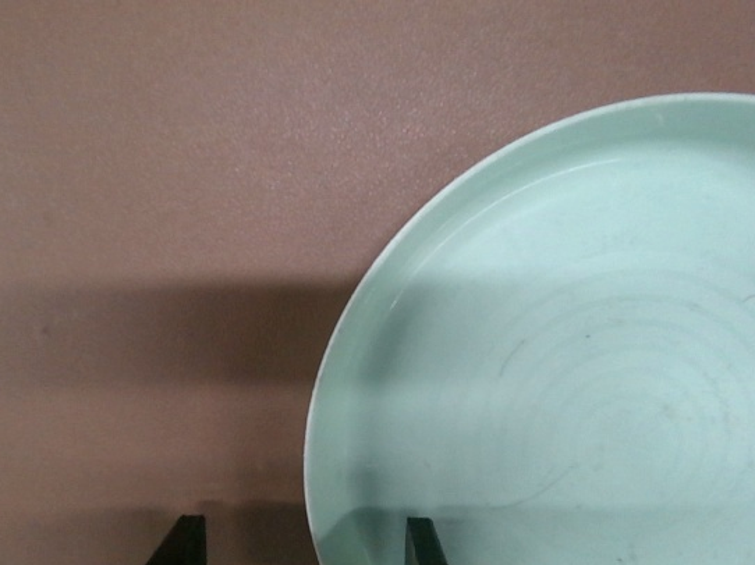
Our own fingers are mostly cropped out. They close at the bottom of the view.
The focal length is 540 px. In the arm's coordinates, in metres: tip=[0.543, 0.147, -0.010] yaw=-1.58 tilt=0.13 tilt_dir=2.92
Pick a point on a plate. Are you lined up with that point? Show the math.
Plate: at (549, 379)
Spot straight below the gripper: (304, 543)
Offset right in the image ≈ 0.070 m
Offset up in the image ≈ 0.053 m
Image right, in the arm's axes = (cos(yaw), sin(yaw)) = (cos(-1.58), sin(-1.58)) = (-0.009, -1.000)
Image up, in the arm's axes = (-sin(yaw), cos(yaw)) = (1.000, -0.009)
Move = offset right × image right + offset up × image up = 0.070 × (-0.009, -1.000) + 0.053 × (1.000, -0.009) = (0.052, -0.070) m
New position = tip + move = (0.543, 0.147) + (0.052, -0.070) = (0.595, 0.077) m
Length of the move = √(0.052² + (-0.070)²) = 0.087 m
Lined up (within 0.02 m)? 0.087 ≥ 0.02, so no
